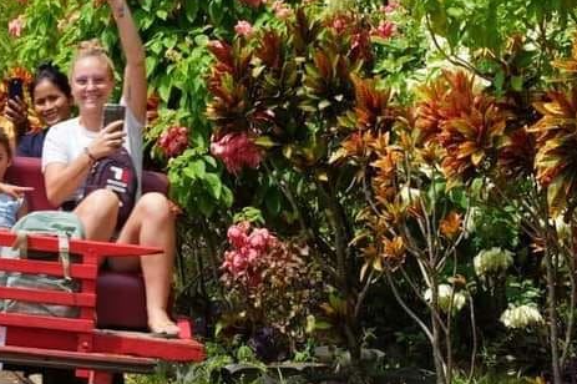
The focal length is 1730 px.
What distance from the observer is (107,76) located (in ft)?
31.5

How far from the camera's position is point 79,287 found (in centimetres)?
878

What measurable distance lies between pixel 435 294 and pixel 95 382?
1.82m

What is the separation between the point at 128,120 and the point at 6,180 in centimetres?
91

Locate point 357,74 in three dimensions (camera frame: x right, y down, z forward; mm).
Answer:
(377, -650, 9572)

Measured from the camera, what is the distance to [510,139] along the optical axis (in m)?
7.92

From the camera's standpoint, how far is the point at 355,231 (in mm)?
10752

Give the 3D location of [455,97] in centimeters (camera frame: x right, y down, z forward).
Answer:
(77, -44, 805)

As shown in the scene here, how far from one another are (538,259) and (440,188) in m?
1.47

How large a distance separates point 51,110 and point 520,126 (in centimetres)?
313

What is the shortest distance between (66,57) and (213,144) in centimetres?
188

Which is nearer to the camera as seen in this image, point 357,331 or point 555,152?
point 555,152

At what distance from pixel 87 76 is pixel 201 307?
3361 mm

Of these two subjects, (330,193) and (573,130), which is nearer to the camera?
(573,130)

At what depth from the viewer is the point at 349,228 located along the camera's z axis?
1069 cm

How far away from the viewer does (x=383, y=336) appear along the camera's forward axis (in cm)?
1168

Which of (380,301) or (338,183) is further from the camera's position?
(380,301)

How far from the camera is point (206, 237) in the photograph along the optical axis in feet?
40.0

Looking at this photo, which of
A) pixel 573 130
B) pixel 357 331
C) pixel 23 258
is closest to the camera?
pixel 573 130

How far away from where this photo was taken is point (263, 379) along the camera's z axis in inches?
415

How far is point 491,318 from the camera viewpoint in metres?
11.5

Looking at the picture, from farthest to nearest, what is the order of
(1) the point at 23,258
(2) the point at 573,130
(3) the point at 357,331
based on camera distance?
(3) the point at 357,331, (1) the point at 23,258, (2) the point at 573,130

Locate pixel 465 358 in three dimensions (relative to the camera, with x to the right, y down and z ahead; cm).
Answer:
(116, 109, 1140)
